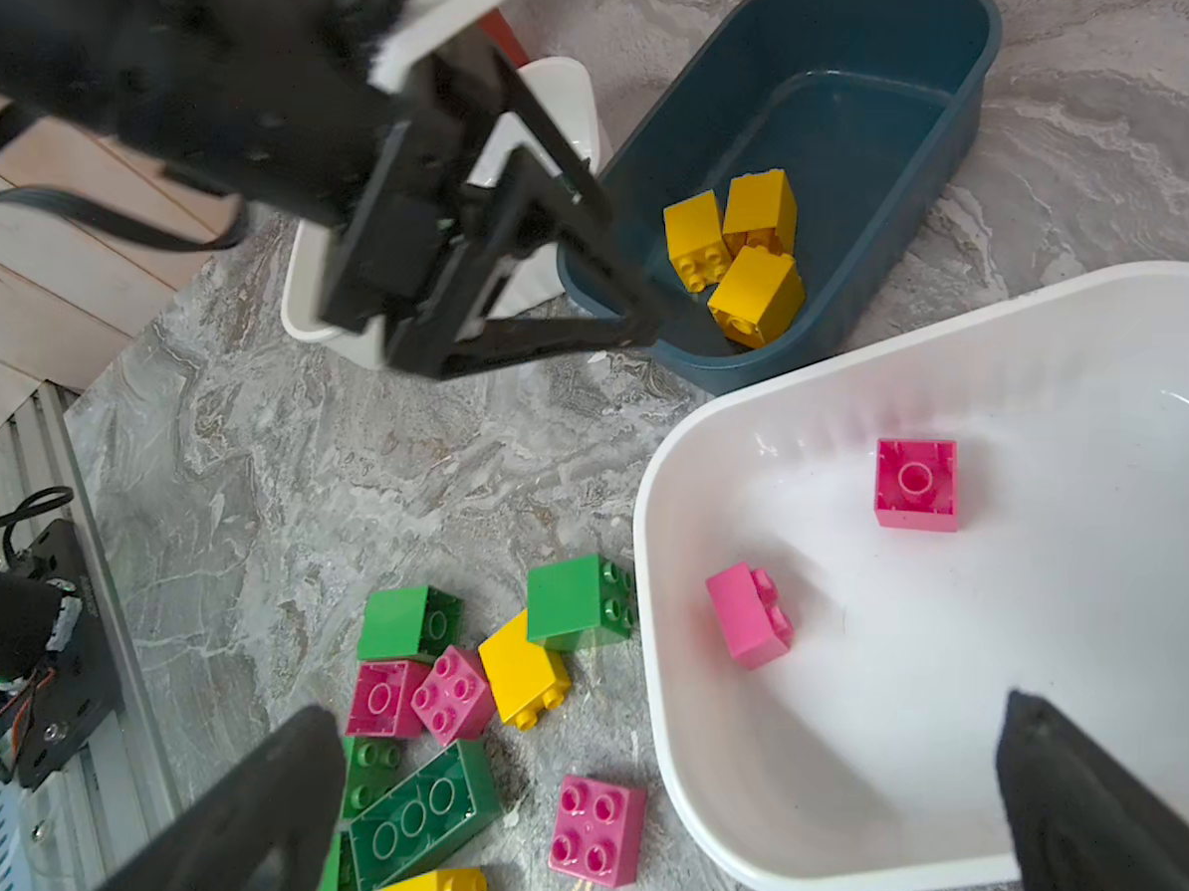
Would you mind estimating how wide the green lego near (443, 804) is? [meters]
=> approximately 0.040 m
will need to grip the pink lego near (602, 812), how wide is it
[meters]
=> approximately 0.036 m
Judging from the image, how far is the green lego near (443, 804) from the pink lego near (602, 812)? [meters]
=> approximately 0.082 m
